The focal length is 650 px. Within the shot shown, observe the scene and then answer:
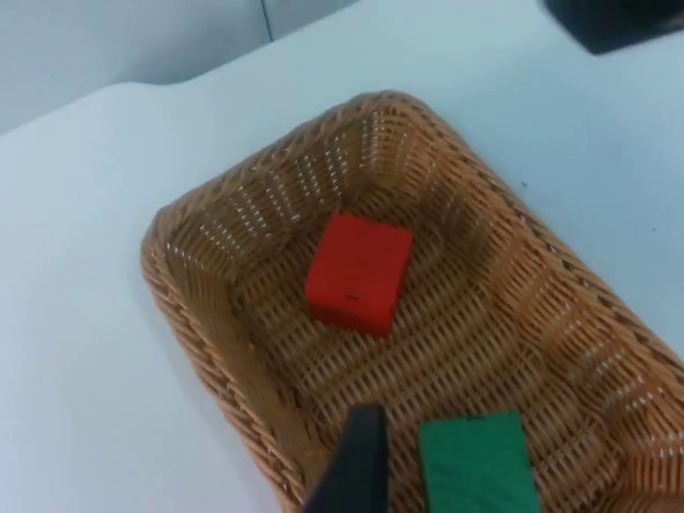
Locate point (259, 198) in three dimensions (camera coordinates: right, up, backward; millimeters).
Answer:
(-53, 43, -397)

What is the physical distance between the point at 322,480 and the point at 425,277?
0.323 meters

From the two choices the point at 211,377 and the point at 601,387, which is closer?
the point at 211,377

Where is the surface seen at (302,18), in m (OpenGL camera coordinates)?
(-0.036, 0.208, -0.549)

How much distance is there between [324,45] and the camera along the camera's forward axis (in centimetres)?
50.8

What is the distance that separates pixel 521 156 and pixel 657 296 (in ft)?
0.419

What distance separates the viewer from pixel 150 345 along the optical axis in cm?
41.2

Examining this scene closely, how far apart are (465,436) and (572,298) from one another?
3.78 inches

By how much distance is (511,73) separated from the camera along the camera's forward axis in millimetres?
486

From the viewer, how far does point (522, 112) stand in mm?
470

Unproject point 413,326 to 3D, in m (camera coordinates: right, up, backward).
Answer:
(0.040, -0.035, -0.394)

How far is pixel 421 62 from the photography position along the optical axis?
1.626ft

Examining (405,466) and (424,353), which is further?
(424,353)

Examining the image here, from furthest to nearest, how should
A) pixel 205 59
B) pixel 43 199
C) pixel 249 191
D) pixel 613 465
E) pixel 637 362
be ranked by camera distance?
pixel 205 59 > pixel 43 199 > pixel 249 191 > pixel 613 465 > pixel 637 362

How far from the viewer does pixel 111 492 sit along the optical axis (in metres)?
0.375

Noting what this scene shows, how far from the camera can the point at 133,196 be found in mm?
461

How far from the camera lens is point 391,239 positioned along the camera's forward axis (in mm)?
361

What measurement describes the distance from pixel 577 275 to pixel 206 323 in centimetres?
19.9

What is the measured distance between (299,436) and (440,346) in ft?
0.324

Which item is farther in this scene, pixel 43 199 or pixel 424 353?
pixel 43 199

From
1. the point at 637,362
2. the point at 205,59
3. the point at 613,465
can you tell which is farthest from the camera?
the point at 205,59

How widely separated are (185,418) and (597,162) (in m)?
0.316

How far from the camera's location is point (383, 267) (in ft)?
1.161
